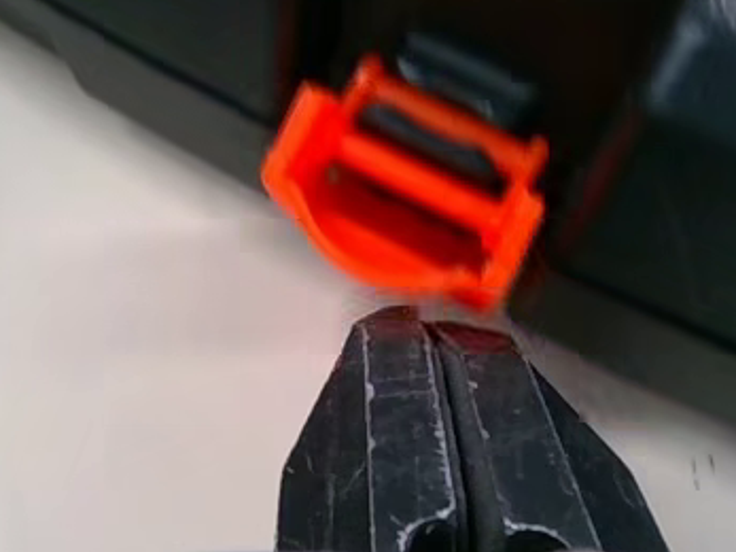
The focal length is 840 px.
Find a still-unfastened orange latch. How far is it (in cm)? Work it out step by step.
Position in the image: (406, 185)
Edge pixels: (281, 127), (529, 248)
Apparent size = sqrt((529 - 281)^2 + (248 - 127)^2) = 276 px
Actual size ≈ 2.9 cm
Depth = focal length * actual size / apparent size = 840 * 2.9 / 276 = 8.8 cm
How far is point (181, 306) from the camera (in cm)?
12.0
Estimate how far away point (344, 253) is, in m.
0.093
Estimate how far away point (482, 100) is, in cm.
8.6
